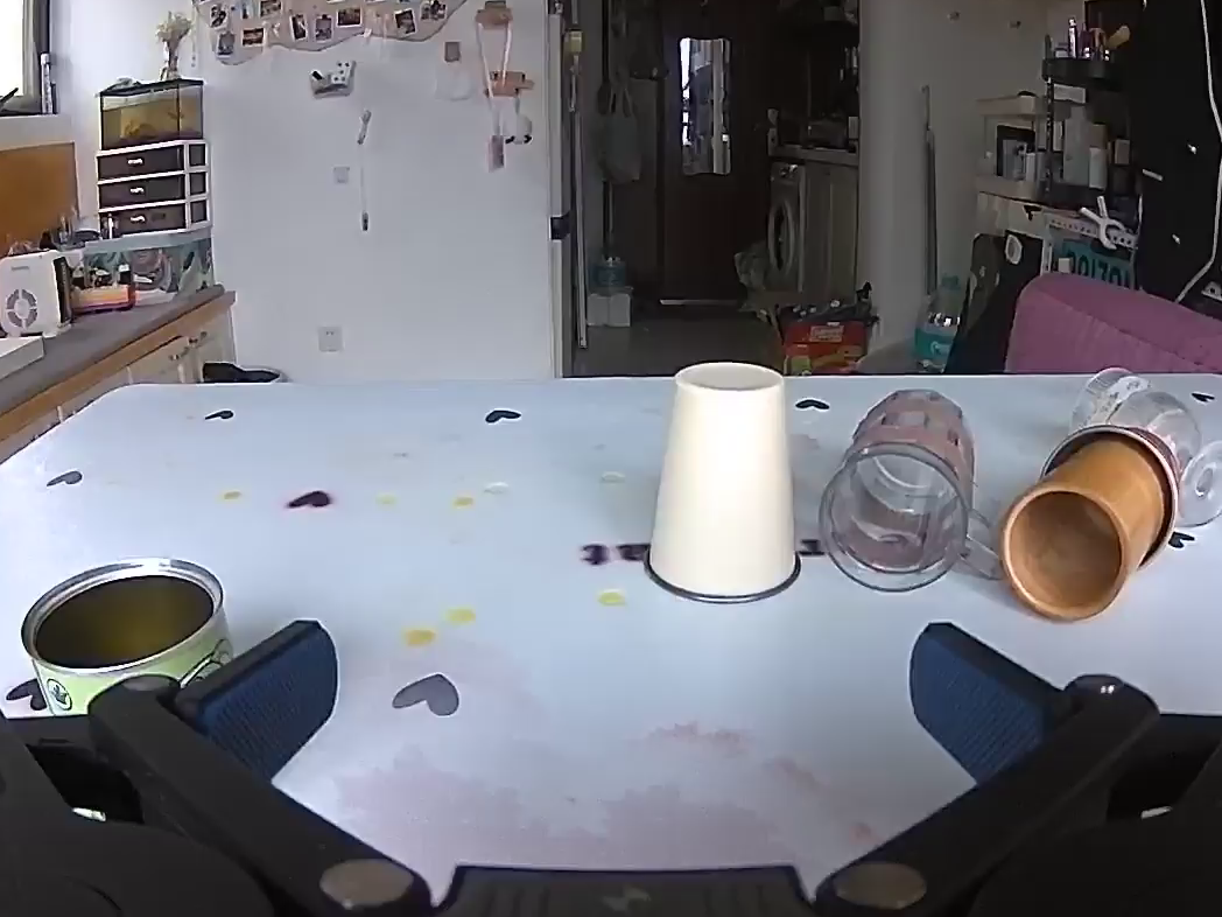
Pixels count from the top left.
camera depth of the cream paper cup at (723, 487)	41.4 centimeters
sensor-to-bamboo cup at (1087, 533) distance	41.2 centimeters
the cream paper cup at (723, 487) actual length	11.9 centimeters
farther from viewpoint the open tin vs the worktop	the worktop
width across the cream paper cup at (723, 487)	6.6 centimeters
